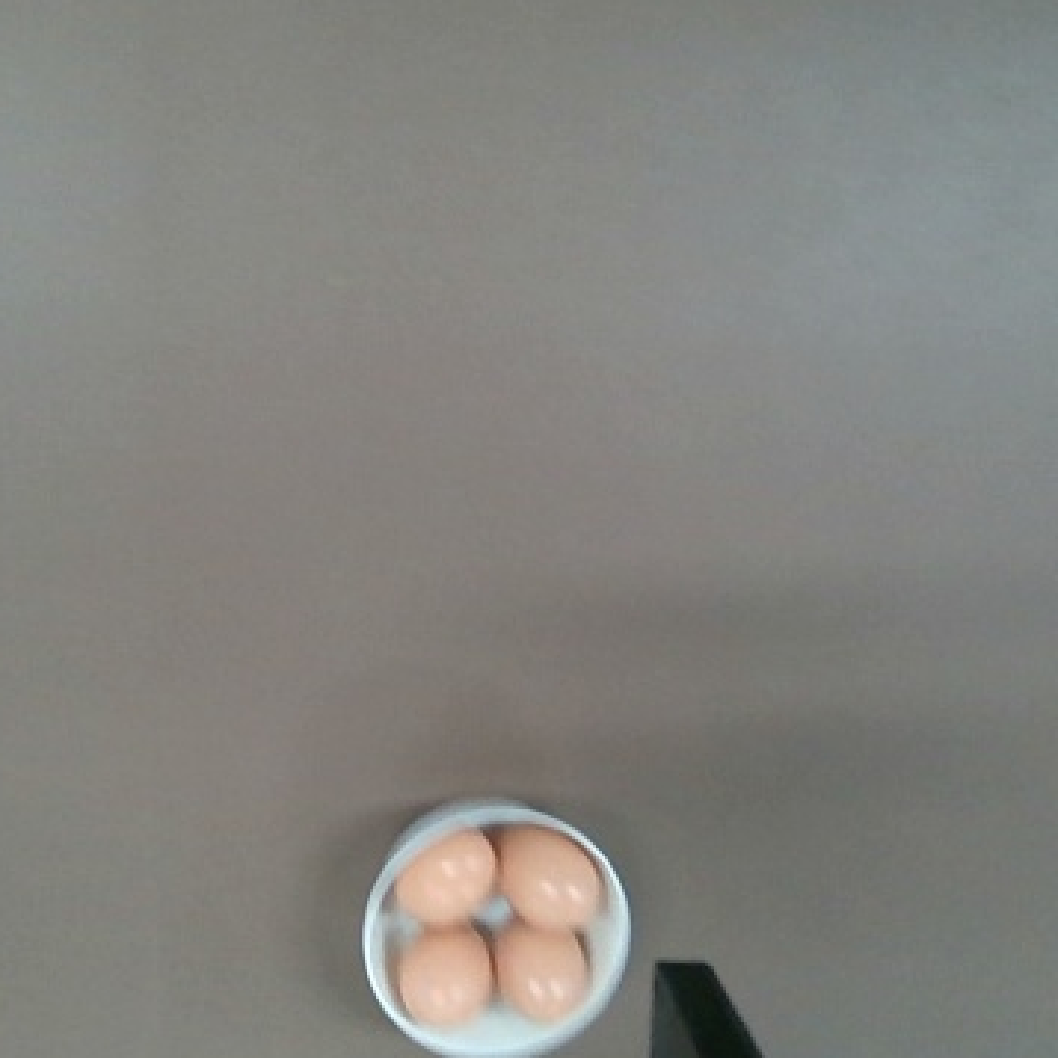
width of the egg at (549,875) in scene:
4.4cm
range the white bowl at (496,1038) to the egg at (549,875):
8.2cm
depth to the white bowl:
51.2cm
